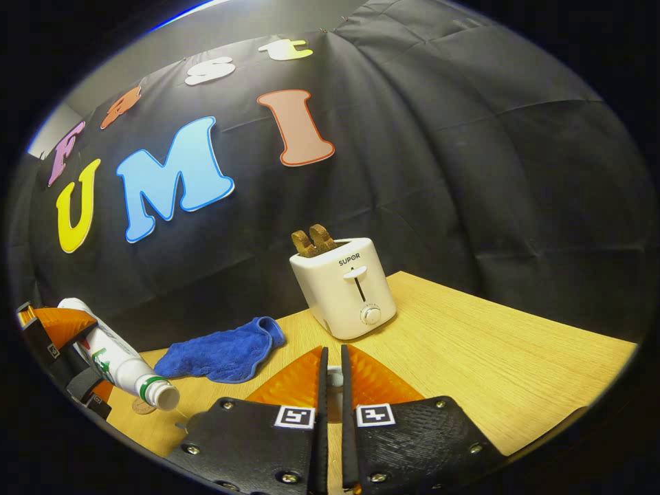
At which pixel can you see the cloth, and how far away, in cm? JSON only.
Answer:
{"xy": [223, 350], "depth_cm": 34.6}

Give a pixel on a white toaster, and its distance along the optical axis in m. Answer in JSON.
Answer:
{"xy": [346, 289], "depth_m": 0.307}

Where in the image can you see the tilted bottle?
(124, 364)

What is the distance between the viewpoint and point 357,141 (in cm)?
59.8

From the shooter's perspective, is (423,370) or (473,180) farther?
(473,180)

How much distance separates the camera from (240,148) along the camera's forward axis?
49.8 centimetres

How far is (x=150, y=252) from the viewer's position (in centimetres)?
42.0

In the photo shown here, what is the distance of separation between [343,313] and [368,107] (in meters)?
0.67

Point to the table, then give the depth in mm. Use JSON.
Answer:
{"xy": [491, 357], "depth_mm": 152}

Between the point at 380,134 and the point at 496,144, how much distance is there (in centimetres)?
34.2

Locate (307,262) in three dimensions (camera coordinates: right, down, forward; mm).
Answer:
(-34, 25, 331)

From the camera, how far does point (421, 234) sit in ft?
1.81

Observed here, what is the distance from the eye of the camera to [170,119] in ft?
1.40

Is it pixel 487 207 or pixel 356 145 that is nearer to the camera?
pixel 487 207

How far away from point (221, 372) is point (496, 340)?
1.355 ft

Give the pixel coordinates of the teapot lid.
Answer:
(334, 378)

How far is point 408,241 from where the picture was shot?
579 millimetres

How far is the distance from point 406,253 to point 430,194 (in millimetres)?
196

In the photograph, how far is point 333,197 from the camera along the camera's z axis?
58.2 cm

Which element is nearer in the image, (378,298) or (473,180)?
(378,298)

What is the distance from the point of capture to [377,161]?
0.58 metres

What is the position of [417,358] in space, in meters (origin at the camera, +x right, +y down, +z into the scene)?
(0.104, 0.148, 0.214)
